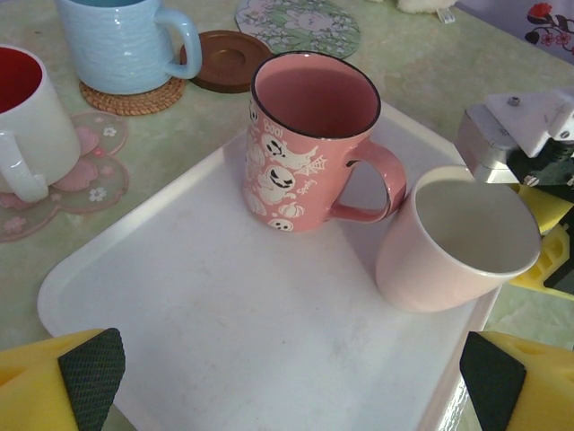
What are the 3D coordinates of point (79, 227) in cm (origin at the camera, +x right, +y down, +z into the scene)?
(-16.7, 1.0, 28.2)

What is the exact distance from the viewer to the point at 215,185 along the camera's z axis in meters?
0.32

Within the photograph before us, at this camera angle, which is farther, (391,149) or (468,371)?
(391,149)

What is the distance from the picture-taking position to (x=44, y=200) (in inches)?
11.36

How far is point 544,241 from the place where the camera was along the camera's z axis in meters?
0.21

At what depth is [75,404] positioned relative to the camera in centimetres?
7.5

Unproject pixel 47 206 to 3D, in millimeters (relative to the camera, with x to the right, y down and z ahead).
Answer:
(-196, -7, 286)

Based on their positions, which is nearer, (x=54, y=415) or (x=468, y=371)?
(x=54, y=415)

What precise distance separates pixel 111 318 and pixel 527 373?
0.25 metres

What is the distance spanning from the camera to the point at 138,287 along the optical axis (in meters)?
0.26

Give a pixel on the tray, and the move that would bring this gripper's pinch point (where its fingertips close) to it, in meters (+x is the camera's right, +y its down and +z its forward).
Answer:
(206,305), offset (-0.061, 0.037, 0.166)

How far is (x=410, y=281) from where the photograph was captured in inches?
9.15

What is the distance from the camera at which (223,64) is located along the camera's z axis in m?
0.41

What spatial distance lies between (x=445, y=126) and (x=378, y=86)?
0.316 ft

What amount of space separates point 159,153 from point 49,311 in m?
0.16

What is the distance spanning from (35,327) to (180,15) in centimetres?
28.0

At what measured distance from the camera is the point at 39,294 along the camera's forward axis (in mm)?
238

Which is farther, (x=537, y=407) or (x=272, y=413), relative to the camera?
(x=272, y=413)
